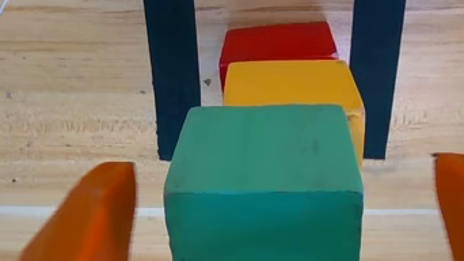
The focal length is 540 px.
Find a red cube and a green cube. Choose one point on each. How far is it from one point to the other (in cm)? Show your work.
Red cube: at (280, 41), depth ≈ 19.6 cm
Green cube: at (262, 185), depth ≈ 11.0 cm
Gap across the image ≈ 4.7 cm
Depth gap = 19.6 - 11.0 = 8.6 cm
Total distance = √(gap across the image² + depth gap²) = √(4.7² + 8.6²) = 9.8 cm
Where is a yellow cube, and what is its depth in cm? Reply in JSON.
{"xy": [265, 82], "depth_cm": 16.3}
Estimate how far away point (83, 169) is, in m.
0.247
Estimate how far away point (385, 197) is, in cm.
25.1
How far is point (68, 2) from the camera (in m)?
0.209
